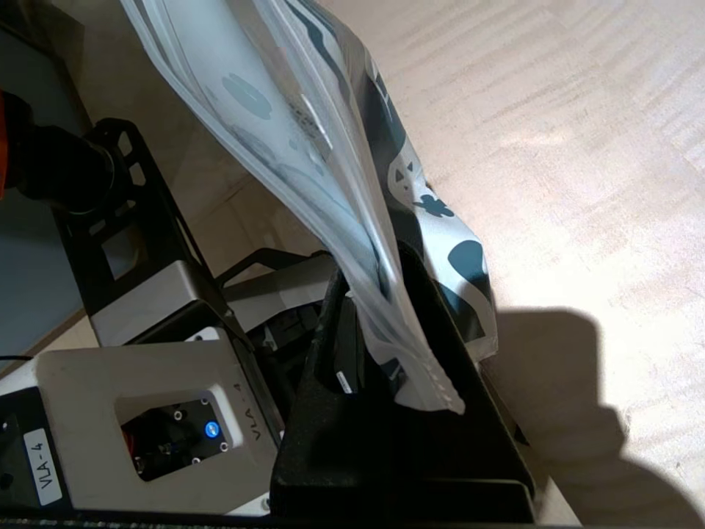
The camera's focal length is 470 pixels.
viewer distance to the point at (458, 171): 25.2cm
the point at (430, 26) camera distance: 26.7cm
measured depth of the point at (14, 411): 25.8cm
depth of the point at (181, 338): 53.1cm
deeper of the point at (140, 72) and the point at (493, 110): the point at (140, 72)
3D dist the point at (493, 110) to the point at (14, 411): 31.4cm
